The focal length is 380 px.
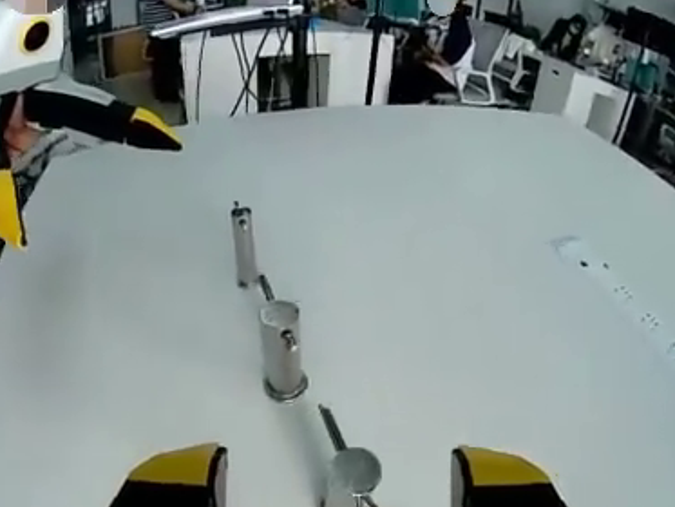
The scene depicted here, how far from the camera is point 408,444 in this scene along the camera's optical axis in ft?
0.634

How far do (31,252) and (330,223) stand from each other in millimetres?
312

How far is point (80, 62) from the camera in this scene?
3.564m

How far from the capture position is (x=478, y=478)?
0.253ft

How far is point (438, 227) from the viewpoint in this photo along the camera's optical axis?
36.6 cm

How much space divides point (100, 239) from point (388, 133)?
425mm

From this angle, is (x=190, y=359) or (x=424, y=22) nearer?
(x=190, y=359)

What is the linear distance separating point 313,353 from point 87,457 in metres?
0.159

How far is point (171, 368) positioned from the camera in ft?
0.722

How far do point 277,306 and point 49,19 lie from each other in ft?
0.809

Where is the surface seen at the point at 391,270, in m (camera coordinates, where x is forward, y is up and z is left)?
(0.309, -0.014, -0.044)

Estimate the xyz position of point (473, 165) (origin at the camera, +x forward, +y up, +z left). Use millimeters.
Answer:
(498, 123, -188)

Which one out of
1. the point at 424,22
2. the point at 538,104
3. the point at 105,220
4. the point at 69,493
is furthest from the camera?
the point at 538,104

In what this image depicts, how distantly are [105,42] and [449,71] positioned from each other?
13.357ft

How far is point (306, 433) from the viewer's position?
19.6 centimetres

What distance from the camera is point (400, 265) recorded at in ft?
1.039

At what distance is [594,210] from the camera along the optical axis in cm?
44.3

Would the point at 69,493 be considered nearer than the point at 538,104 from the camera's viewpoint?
Yes

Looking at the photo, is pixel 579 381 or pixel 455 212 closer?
pixel 579 381

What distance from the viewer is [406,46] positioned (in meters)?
2.163

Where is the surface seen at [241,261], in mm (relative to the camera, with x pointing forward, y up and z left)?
(269, -5, 69)

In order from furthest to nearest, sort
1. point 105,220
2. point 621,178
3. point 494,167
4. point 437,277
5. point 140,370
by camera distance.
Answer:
point 621,178, point 494,167, point 105,220, point 437,277, point 140,370

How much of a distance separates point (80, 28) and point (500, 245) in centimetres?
522.5
